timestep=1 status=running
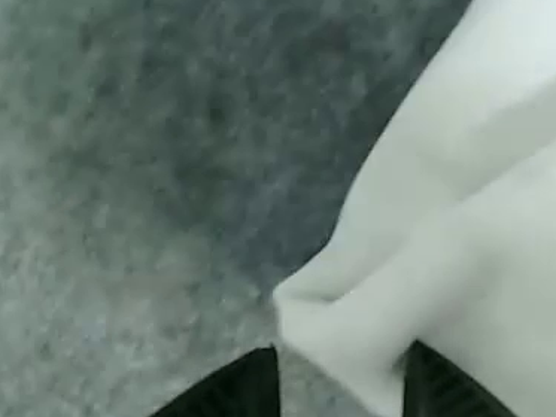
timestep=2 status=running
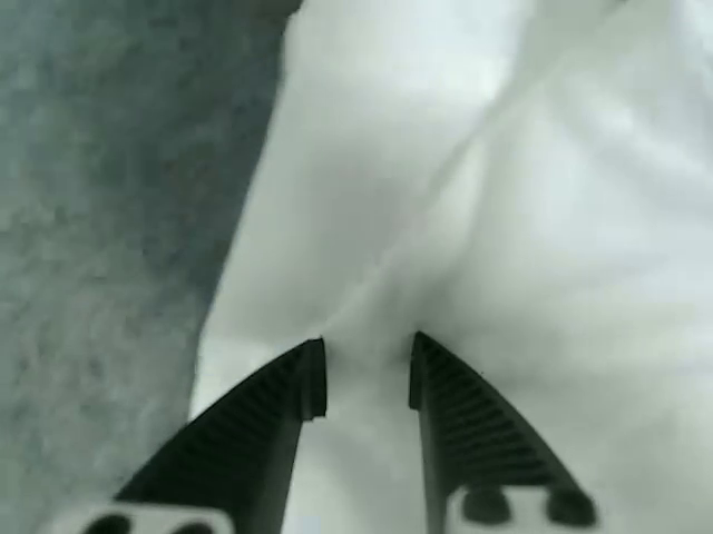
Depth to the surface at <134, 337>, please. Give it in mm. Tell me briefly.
The depth is 143 mm.
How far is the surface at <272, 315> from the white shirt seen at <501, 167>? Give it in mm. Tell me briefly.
About 69 mm apart.
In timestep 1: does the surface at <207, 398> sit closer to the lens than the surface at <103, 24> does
yes
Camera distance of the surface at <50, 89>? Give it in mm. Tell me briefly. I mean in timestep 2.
126 mm or so.
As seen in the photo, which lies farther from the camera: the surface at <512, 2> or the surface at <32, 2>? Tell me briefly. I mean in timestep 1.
The surface at <32, 2>.
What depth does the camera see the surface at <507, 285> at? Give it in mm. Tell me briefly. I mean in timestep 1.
Approximately 132 mm.
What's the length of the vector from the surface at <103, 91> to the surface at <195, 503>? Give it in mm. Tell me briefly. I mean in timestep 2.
Close to 99 mm.
